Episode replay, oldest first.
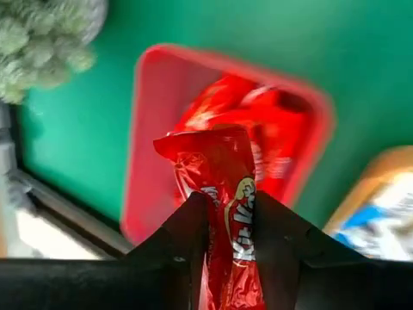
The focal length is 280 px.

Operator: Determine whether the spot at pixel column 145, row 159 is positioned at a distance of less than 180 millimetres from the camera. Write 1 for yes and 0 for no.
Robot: 0
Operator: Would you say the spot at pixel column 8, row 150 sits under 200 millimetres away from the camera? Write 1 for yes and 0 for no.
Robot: 0
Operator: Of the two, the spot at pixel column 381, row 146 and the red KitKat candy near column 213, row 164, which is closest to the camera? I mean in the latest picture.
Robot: the red KitKat candy near column 213, row 164
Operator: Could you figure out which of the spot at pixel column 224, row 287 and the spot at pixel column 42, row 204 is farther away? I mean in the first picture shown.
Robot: the spot at pixel column 42, row 204
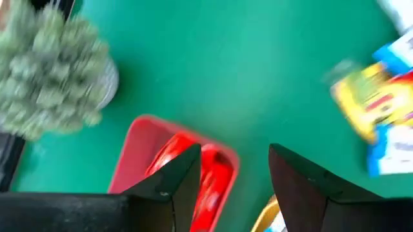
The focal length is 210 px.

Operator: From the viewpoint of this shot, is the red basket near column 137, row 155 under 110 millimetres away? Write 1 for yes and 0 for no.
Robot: 0
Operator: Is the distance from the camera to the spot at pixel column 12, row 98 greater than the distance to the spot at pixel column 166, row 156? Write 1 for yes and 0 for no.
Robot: 0
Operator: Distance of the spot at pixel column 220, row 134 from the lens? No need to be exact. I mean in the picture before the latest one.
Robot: about 103 millimetres
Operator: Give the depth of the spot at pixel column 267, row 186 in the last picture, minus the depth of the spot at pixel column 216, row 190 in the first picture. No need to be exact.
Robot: 160 millimetres
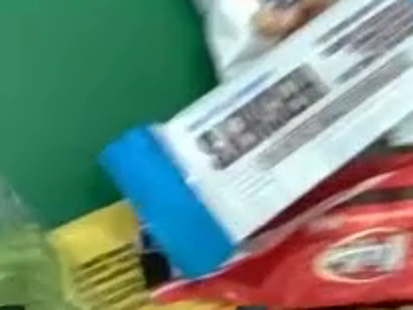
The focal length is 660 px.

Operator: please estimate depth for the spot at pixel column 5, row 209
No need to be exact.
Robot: about 151 millimetres
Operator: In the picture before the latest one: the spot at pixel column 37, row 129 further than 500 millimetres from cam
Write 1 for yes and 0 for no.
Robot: 0
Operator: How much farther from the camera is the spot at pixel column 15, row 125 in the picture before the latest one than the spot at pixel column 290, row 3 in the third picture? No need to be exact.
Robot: 52 millimetres
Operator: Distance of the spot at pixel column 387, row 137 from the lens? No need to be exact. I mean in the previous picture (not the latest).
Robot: about 208 millimetres
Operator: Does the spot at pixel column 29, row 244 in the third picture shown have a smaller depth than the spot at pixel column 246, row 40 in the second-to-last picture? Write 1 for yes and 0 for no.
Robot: 1
